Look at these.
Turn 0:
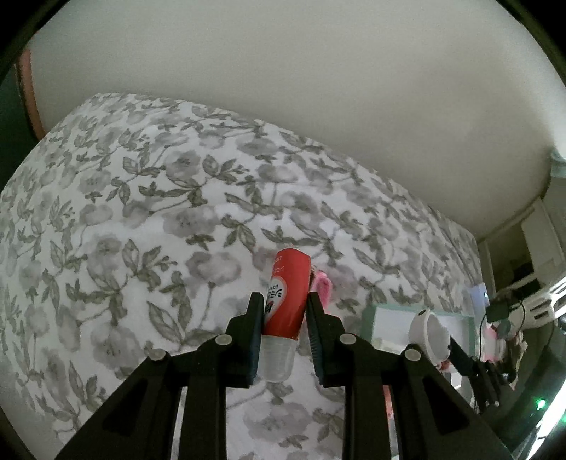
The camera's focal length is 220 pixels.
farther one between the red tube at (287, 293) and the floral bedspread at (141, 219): The floral bedspread
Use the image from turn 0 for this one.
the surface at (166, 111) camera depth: 37.0 cm
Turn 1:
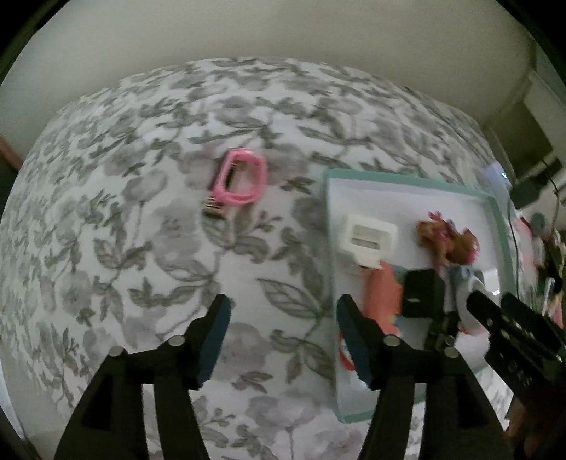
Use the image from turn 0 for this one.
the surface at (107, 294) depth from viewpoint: 20.0 cm
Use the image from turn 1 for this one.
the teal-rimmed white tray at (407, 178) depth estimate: 20.4 cm
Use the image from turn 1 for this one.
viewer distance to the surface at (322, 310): 18.9 cm
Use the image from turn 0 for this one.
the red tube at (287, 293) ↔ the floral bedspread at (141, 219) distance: 25.0 cm
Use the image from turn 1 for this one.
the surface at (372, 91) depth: 29.4 cm
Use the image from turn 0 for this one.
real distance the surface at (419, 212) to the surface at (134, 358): 57.6 cm
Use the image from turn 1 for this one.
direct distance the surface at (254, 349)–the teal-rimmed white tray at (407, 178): 23.4 cm
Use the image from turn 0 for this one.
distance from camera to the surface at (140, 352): 18.6 cm
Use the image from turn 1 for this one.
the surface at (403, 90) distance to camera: 31.0 cm
